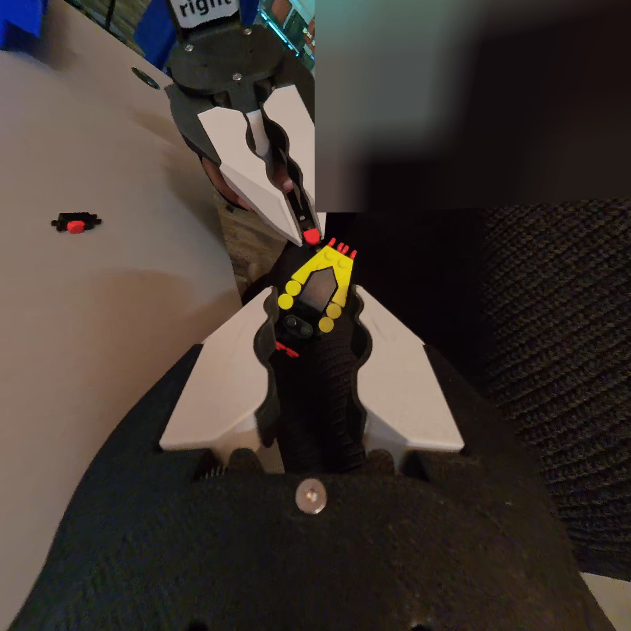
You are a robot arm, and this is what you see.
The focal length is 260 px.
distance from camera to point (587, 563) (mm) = 140
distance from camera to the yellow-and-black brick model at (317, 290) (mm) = 135
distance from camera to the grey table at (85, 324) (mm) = 141
